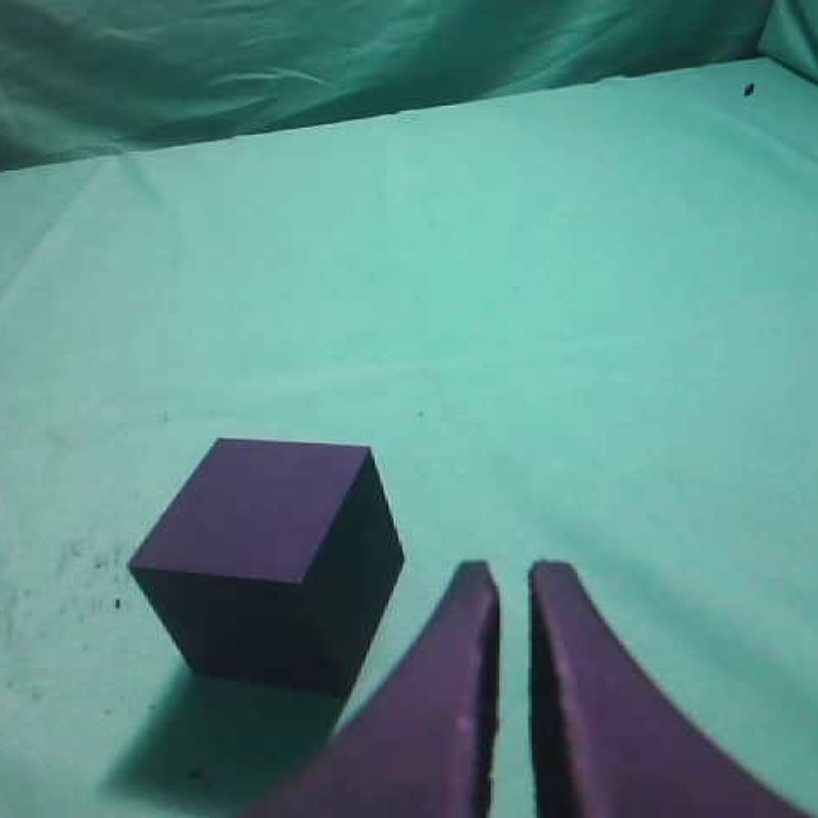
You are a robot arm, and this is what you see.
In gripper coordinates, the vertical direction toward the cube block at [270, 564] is down.
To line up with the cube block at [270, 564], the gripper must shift left.
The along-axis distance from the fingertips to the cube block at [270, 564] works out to 0.088 metres.
